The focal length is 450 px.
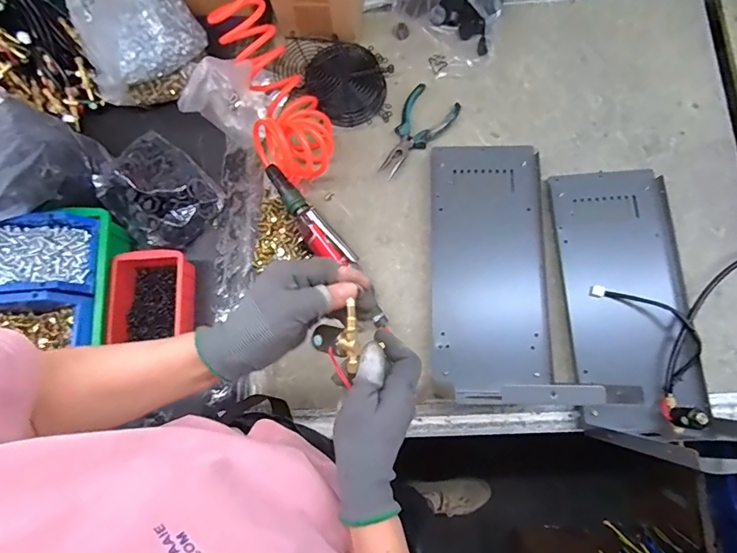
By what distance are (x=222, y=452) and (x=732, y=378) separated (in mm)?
645

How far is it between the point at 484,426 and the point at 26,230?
0.649 metres

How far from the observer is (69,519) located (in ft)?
0.717

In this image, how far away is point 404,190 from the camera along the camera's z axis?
66.0 centimetres

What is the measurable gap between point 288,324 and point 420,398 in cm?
29.9

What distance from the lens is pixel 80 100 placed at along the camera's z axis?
2.293ft

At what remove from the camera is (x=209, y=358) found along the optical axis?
36.6 centimetres

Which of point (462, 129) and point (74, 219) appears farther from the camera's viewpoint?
point (462, 129)

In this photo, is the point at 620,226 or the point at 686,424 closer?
the point at 686,424

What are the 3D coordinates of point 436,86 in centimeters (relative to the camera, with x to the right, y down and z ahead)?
(10.4, -29.3, 69.0)

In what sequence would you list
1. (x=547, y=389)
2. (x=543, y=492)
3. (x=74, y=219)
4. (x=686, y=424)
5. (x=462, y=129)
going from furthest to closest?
(x=543, y=492) > (x=462, y=129) > (x=74, y=219) > (x=686, y=424) > (x=547, y=389)

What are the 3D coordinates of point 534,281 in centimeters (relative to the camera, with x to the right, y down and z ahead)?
(23.0, 0.7, 62.0)

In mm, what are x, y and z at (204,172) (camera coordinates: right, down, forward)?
(-243, -155, 665)

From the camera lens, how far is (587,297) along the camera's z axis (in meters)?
0.610

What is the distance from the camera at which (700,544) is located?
948 millimetres

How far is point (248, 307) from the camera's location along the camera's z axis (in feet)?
1.209

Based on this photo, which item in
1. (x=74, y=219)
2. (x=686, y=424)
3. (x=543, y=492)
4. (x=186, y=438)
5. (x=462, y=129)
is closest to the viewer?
(x=186, y=438)

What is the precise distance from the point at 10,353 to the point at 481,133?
610 millimetres

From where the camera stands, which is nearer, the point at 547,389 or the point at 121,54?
the point at 547,389

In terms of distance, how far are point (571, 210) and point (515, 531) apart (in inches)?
42.32

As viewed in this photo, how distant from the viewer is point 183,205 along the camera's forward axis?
65.0 cm

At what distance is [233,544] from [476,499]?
1.158 meters

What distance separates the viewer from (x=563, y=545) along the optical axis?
121.5 cm
